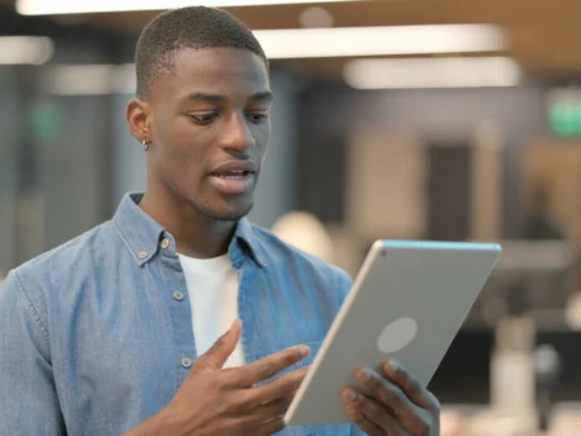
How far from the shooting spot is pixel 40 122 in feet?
38.8

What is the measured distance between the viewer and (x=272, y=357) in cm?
157

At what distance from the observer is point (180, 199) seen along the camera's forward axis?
181 cm

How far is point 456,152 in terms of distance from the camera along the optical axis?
1734cm

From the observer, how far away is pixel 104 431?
174 cm

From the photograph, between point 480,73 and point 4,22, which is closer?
point 4,22

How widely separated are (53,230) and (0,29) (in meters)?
1.83

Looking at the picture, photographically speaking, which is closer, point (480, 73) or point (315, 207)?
point (480, 73)

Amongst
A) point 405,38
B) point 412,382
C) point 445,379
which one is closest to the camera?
point 412,382

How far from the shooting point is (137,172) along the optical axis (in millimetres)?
12975

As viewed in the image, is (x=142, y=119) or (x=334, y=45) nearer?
(x=142, y=119)

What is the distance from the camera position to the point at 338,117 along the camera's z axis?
1761cm

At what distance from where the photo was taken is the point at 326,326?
76.1 inches

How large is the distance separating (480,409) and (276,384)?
4.55m

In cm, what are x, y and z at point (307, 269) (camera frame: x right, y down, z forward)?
(2, 7, 197)

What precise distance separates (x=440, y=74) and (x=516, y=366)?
365 inches

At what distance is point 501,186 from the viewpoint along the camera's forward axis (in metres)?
17.0

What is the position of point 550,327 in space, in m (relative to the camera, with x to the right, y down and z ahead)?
(1.21, 0.51, 6.60)

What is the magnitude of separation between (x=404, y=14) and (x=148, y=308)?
8764mm

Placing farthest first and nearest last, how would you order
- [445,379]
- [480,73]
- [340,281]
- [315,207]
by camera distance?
[315,207] > [480,73] > [445,379] > [340,281]

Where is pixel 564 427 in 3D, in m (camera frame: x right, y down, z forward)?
(0.99, 0.75, 5.08)

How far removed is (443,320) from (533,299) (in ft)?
28.9

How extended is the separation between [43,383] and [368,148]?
16119 mm
